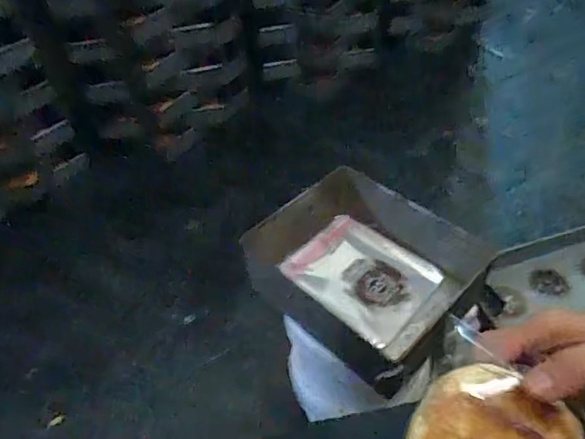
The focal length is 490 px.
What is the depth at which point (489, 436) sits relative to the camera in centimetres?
29.3

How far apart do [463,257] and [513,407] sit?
0.37 meters

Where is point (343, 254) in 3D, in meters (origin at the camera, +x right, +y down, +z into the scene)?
(0.076, 0.051, 0.718)

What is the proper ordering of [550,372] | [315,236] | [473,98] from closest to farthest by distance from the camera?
[550,372] < [473,98] < [315,236]

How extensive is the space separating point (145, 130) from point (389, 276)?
15.16 inches

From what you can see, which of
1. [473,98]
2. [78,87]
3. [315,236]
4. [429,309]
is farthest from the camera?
[315,236]

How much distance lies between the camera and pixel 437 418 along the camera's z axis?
302 mm

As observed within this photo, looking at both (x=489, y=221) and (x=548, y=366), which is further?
(x=489, y=221)

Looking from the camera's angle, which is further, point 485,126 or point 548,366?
point 485,126

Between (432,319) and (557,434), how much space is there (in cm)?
35.0

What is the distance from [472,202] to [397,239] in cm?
15.0

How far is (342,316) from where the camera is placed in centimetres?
64.9

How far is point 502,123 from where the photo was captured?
1.652ft

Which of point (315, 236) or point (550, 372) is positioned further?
point (315, 236)

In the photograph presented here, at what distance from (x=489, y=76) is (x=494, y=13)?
8.4 centimetres

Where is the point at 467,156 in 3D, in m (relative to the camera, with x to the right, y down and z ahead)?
(0.198, -0.071, 0.549)

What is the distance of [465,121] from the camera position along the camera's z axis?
510mm

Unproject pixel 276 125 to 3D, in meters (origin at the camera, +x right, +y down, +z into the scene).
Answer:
(-0.019, -0.118, 0.614)

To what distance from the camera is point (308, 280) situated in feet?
2.27

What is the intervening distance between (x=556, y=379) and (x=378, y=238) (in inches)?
17.89

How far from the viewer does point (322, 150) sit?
65.5 centimetres

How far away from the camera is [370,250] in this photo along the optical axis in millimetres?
721

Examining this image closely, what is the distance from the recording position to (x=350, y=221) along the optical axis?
29.60 inches
